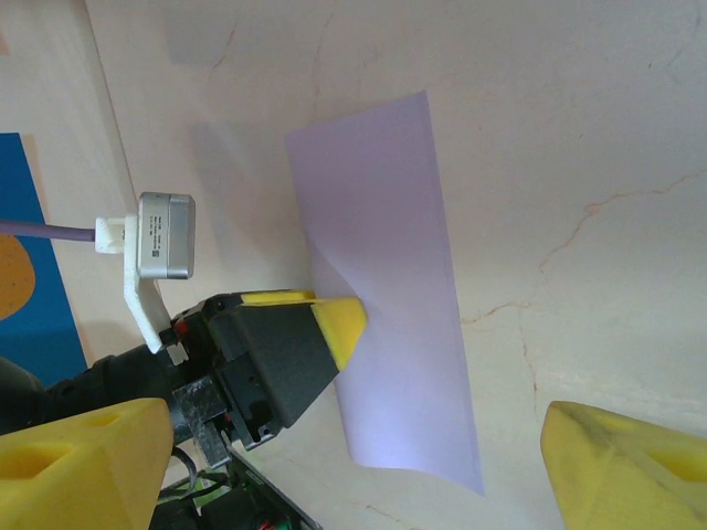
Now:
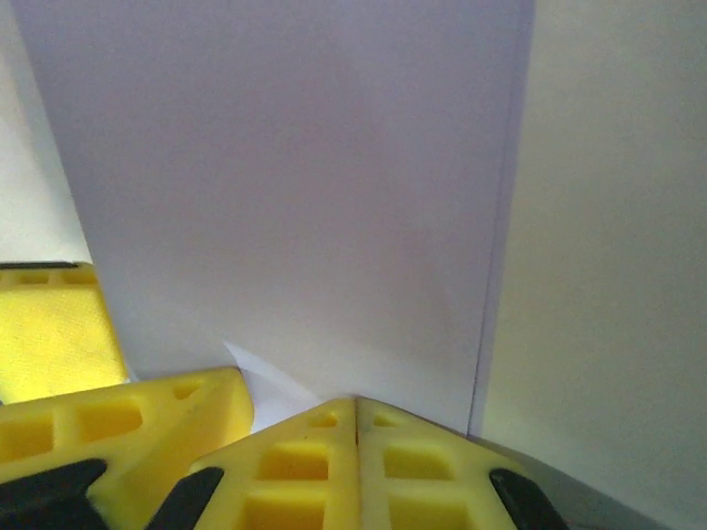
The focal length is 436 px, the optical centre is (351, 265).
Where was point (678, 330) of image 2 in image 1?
[487, 222]
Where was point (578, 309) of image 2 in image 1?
[466, 227]
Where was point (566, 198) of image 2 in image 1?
[454, 194]
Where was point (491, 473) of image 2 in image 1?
on the gripper
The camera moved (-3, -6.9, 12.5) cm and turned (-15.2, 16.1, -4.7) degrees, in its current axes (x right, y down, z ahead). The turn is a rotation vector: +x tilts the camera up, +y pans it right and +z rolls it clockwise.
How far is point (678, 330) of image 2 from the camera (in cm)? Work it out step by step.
In image 1: (487, 222)
Lens distortion: small
Corrected for the turn = (487, 222) rotated by (15.2, -16.1, 4.7) degrees = (372, 110)
Shift in x = 372 - 678 = -306 px
Pixels from centre = 372 - 351 = 21 px
Depth = (focal length × move right - pixels from centre × move ahead) / shift = (436 × (-3) - 21 × 12.5) / (-306) = (-1308 - 262.5) / (-306) = -1570.5 / (-306) = 5.1 cm
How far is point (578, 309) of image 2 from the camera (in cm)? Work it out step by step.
In image 1: (466, 227)
Lens distortion: small
Corrected for the turn = (466, 227) rotated by (15.2, -16.1, 4.7) degrees = (351, 113)
Shift in x = 351 - 578 = -227 px
Pixels from centre = 351 - 351 = 0 px
Depth = (focal length × move right - pixels from centre × move ahead) / shift = (436 × (-3) - 0 × 12.5) / (-227) = (-1308 - 0) / (-227) = -1308 / (-227) = 5.8 cm
